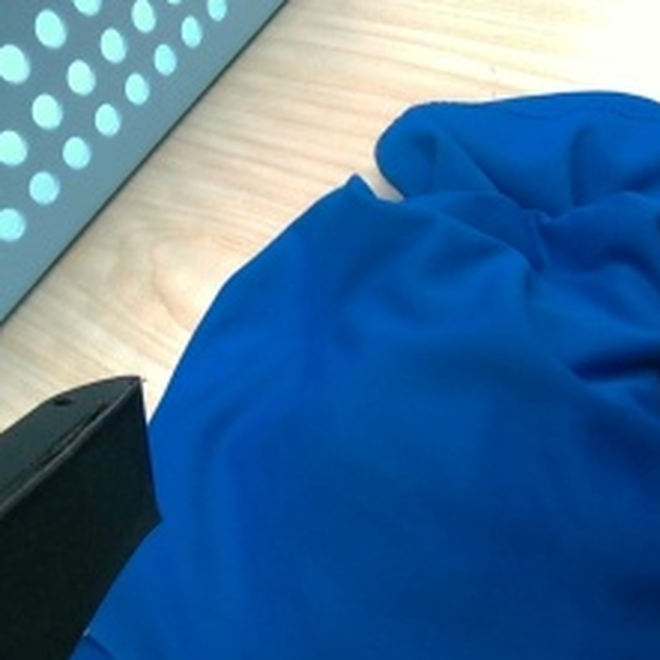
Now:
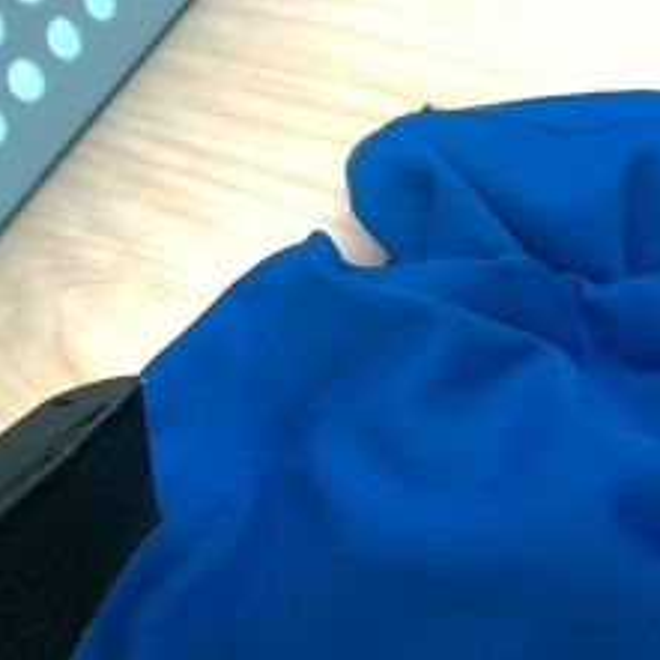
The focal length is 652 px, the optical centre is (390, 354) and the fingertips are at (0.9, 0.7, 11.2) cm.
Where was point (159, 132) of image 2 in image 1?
[230, 131]
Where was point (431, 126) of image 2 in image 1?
[438, 114]
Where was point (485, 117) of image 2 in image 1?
[477, 108]
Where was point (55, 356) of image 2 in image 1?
[151, 290]
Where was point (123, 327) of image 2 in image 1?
[202, 268]
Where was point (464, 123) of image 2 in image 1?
[462, 112]
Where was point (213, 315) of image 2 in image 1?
[277, 242]
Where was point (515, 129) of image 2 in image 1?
[498, 115]
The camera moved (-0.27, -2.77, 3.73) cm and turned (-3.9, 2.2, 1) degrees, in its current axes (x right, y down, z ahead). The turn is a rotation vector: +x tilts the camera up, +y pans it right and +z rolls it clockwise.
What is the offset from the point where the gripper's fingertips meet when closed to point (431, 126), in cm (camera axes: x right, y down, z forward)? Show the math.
Match in image 1: (438, 114)
Lens distortion: small
Without the rotation = (438, 114) rotated by (3.9, -2.2, -1) degrees = (409, 62)
Shift in y = 62 − 126 = -64 px
Pixels from centre = 62 − 354 = -292 px
Depth = (focal length × move down − pixels from centre × move ahead) / shift = (652 × (-2.77) − (-292) × 3.73) / (-64) = (-1806.04 − (-1089.16)) / (-64) = -716.88 / (-64) = 11.2 cm
Right of the camera = (x − centre x) × depth / focal length = (431 − 390) × 11.2 / 652 = 0.7 cm
Down from the camera = (y − centre y) × depth / focal length = (126 − 354) × 11.2 / 652 = -3.9 cm
Offset = (right, down, depth) − fingertips = (0.7, -3.9, 11.2) − (0.9, 0.7, 11.2) = (-0.2, -4.6, 0.0) cm
Between the fingers? no
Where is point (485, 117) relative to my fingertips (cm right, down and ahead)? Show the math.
Match in image 1: (477, 108)
Lens distortion: small
Without the rotation = (477, 108) rotated by (3.9, -2.2, -1) degrees = (449, 56)
Shift in y = 56 − 117 = -61 px
Pixels from centre = 56 − 354 = -298 px
Depth = (focal length × move down − pixels from centre × move ahead) / shift = (652 × (-2.77) − (-298) × 3.73) / (-61) = (-1806.04 − (-1111.54)) / (-61) = -694.5 / (-61) = 11.4 cm
Right of the camera = (x − centre x) × depth / focal length = (485 − 390) × 11.4 / 652 = 1.7 cm
Down from the camera = (y − centre y) × depth / focal length = (117 − 354) × 11.4 / 652 = -4.1 cm
Offset = (right, down, depth) − fingertips = (1.7, -4.1, 11.4) − (0.9, 0.7, 11.2) = (0.8, -4.8, 0.2) cm
Between the fingers? no
